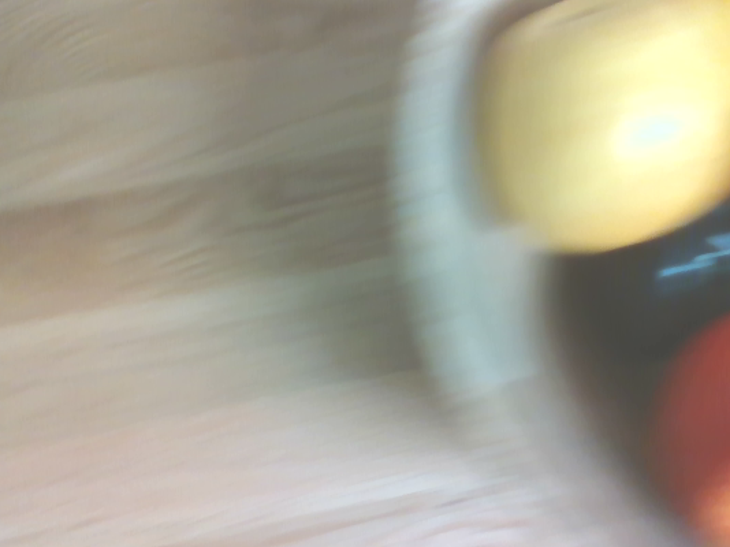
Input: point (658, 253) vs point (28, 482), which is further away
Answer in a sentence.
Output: Point (28, 482) is the farther one.
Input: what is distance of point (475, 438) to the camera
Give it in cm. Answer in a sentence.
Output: It's roughly 35.8 cm from the lens.
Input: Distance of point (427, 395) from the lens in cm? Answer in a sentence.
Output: Point (427, 395) sits about 36.0 cm away.
